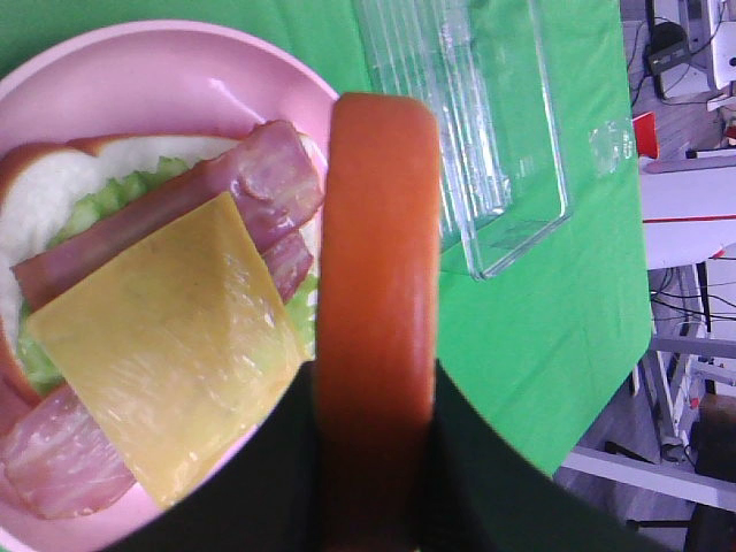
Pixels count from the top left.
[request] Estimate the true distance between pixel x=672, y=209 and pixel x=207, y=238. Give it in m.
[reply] 1.762 meters
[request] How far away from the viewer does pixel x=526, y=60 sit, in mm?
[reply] 391 millimeters
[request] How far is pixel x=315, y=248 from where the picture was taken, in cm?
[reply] 25.7 centimeters
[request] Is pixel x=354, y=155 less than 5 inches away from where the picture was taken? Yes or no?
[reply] yes
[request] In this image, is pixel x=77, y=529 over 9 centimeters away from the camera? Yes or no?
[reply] yes
